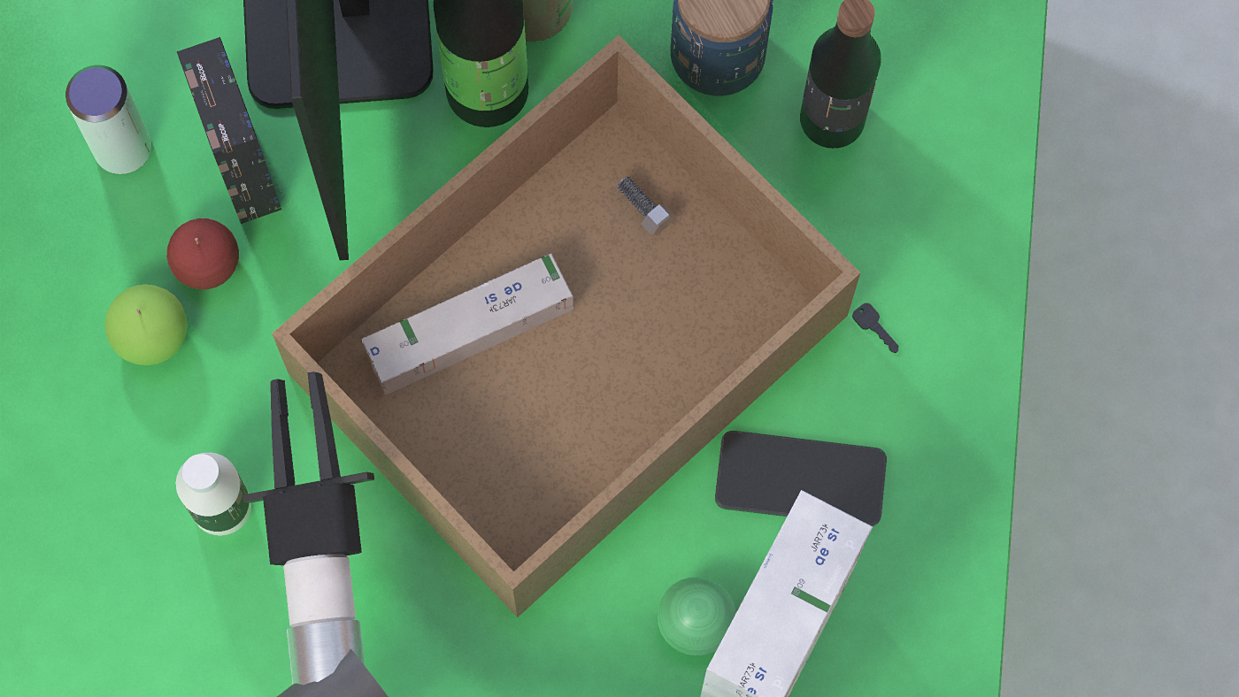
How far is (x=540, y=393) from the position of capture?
226.3 centimetres

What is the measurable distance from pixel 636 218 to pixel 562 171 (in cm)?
8.1

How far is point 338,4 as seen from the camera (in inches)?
93.05

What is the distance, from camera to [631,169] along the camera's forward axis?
91.56 inches

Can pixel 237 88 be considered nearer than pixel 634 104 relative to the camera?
Yes

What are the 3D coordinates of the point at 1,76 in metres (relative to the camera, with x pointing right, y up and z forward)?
(-0.567, 0.250, 2.351)

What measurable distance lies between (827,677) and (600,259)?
1.390 ft

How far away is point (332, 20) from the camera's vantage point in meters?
2.24

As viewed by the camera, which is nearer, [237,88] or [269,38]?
[237,88]

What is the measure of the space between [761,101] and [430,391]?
16.02 inches

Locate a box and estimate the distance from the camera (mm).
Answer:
(229,129), 2149 mm

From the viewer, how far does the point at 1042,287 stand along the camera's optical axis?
2.99 m

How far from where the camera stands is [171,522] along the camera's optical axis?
2230mm

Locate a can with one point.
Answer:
(108, 118)

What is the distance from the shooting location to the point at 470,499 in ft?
7.33

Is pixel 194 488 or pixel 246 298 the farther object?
pixel 246 298

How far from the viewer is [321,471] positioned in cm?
205.6

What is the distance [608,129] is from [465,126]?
0.13 m

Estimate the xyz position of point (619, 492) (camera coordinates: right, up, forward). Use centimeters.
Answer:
(0.0, -11.9, 211.7)
